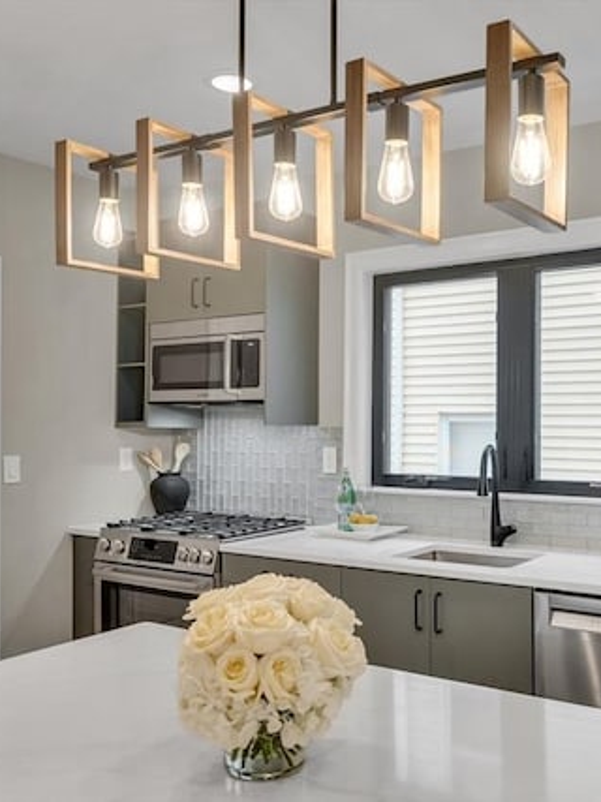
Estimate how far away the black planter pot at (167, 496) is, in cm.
443.2
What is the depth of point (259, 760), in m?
1.235
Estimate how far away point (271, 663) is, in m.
1.173
